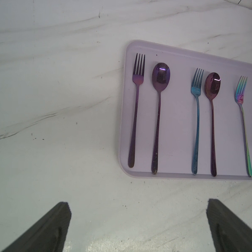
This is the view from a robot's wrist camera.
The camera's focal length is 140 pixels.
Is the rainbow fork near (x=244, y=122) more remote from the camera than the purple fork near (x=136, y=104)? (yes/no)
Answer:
yes
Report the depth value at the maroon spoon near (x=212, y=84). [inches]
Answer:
12.1 inches
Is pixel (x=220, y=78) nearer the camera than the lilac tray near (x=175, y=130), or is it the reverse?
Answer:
the lilac tray near (x=175, y=130)
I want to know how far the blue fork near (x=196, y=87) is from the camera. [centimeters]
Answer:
31.4 centimeters
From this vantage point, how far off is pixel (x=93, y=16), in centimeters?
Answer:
31.1 centimeters
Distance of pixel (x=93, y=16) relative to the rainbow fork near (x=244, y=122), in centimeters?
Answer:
40.7 centimeters
